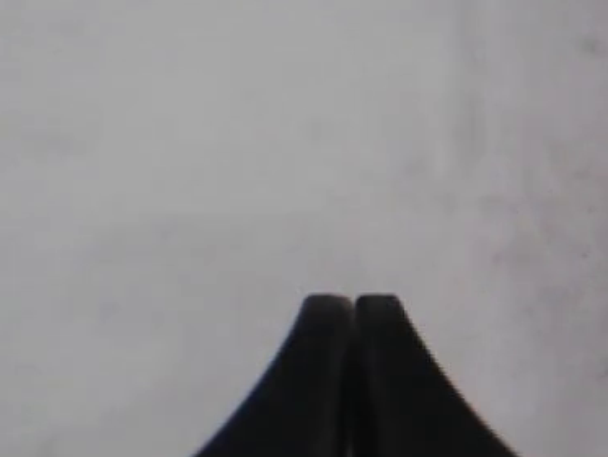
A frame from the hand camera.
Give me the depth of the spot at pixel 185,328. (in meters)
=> 0.240
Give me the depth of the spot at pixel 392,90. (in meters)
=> 0.317
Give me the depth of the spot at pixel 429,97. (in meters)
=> 0.318
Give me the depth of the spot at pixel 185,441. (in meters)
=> 0.221
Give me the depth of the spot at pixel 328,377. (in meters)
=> 0.094
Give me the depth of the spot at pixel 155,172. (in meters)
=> 0.273
